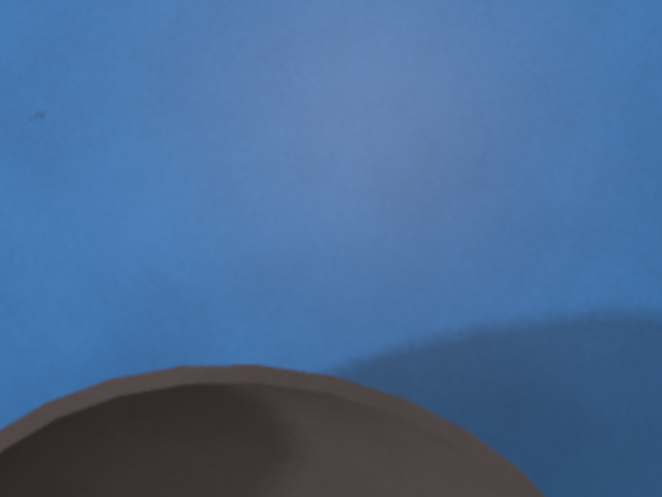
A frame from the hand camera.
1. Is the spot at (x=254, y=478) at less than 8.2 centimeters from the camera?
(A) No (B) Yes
A
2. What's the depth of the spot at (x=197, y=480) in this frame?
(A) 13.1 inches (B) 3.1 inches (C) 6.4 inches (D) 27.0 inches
C
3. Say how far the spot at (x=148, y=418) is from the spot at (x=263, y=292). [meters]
0.030 meters
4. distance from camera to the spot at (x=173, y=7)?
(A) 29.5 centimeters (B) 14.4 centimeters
B
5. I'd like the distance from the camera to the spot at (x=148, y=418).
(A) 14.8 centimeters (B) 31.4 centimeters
A
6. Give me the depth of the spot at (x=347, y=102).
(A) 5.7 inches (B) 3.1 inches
A
